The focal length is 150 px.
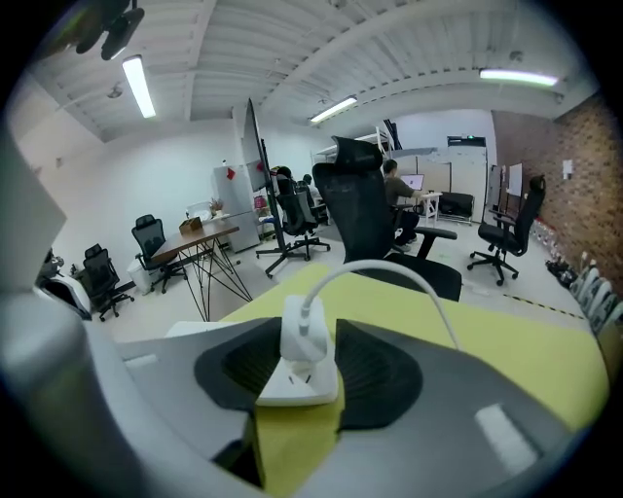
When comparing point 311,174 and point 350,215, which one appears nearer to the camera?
point 350,215

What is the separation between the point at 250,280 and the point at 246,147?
1.561 m

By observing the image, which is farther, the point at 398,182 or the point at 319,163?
the point at 398,182

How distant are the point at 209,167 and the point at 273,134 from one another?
1598 mm

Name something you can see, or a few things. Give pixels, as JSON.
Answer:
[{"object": "charger", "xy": [306, 327]}]

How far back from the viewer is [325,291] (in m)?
0.247

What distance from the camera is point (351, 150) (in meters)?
0.561

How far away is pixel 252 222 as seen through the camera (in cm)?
258.8

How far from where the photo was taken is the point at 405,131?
12.095 feet

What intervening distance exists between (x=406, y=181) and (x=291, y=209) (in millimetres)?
1638

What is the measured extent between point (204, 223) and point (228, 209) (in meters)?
0.692

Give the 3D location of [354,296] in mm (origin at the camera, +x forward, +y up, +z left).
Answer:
(223, -79, -71)

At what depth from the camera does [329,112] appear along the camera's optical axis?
92.16 inches

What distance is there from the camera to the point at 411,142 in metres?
3.707

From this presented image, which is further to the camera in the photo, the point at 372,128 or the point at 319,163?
the point at 372,128

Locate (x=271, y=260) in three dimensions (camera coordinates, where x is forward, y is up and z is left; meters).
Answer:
(2.100, -0.196, 0.574)

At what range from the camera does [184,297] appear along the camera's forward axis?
144.5 centimetres

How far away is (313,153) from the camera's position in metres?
3.699
